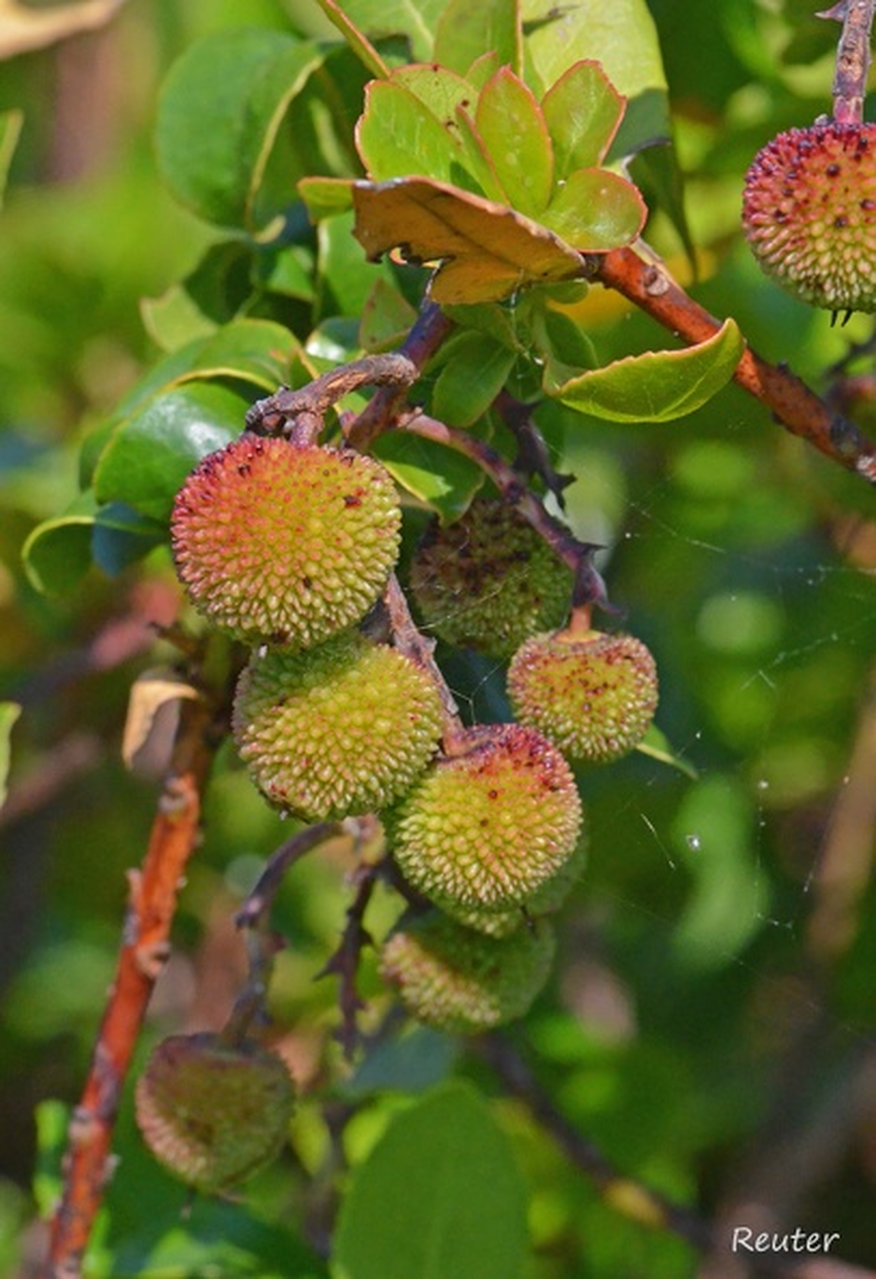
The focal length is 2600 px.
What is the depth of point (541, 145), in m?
0.217
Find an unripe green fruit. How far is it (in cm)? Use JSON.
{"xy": [285, 539], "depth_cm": 21.5}
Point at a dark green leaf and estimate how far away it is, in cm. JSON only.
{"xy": [655, 382], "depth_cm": 22.4}
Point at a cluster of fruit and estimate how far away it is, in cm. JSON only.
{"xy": [388, 709], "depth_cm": 22.4}
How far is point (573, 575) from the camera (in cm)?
24.8
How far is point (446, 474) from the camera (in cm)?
23.9
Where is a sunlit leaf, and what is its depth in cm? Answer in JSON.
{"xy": [459, 240], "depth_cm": 21.3}
